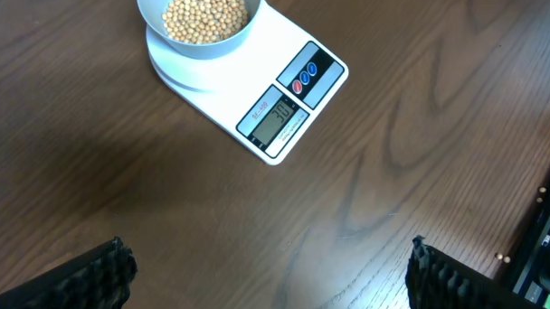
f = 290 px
I want to know how far the point at (x=389, y=272) is from the point at (x=247, y=162). Report lengths in centimetres. Return JSON. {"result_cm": 19.6}
How far away from the viewer does the point at (x=458, y=132) sit? Report lengths in centimetres. Return JSON. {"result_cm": 36.0}
The point at (x=247, y=162) — depth? Report lengths in centimetres. Return JSON. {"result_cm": 33.3}
Please tell me the depth of the point at (x=389, y=272) as seen from the camera. Report lengths in centimetres. Return JSON. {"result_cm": 31.6}
What is the Euclidean distance between the point at (x=98, y=117) and the point at (x=317, y=207)? Report lengths in centimetres. Return JSON. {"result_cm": 26.9}
Work out how far the point at (x=376, y=50) is from the camera's viewpoint. Report lengths in centimetres. Return JSON. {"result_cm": 37.9}
So how far away from us is the point at (x=98, y=117) in this picture? Report lengths in centimetres. Return JSON. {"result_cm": 33.3}
Camera-to-point at (x=317, y=207) range? Report lengths in centimetres. Return JSON. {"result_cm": 32.7}
